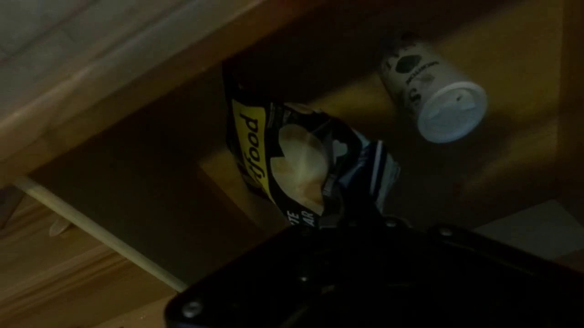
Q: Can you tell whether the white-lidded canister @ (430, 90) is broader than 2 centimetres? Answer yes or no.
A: Yes.
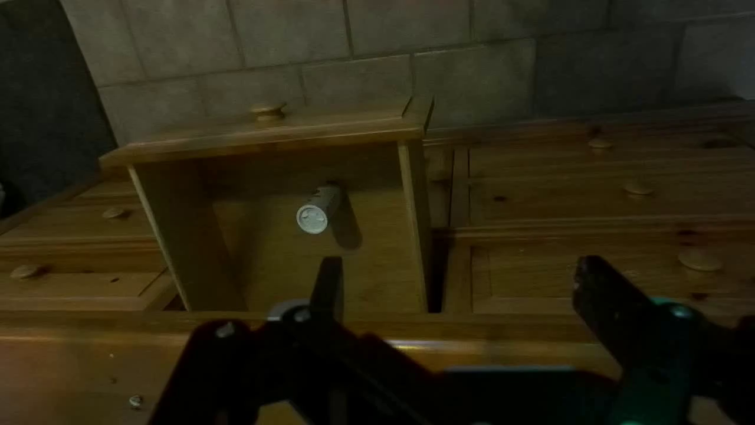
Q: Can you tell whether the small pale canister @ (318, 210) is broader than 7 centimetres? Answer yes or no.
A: No.
